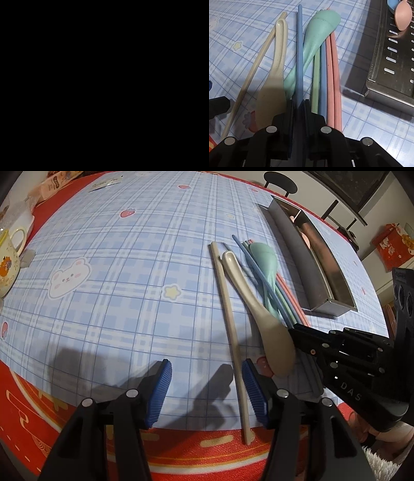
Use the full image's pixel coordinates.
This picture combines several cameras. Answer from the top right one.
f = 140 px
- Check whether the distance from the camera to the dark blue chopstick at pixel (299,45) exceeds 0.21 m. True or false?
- false
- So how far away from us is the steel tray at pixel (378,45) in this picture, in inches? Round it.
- 4 in
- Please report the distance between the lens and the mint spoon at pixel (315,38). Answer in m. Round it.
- 0.14 m
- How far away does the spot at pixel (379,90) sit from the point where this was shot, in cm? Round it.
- 9 cm
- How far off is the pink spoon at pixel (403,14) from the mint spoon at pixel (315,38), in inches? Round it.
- 5 in
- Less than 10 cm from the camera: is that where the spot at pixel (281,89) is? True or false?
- false
